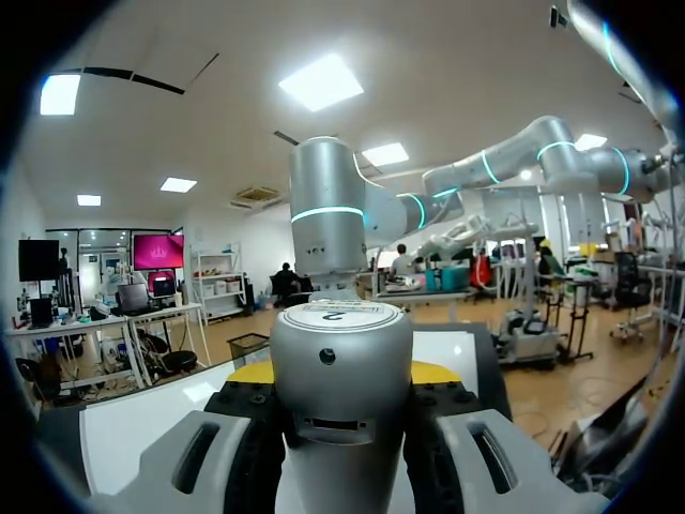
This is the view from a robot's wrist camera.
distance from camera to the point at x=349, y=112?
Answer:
2.08 metres
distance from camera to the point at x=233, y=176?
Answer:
3.18 metres
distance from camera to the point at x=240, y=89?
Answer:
1.40 metres
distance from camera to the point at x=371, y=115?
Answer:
2.14 metres
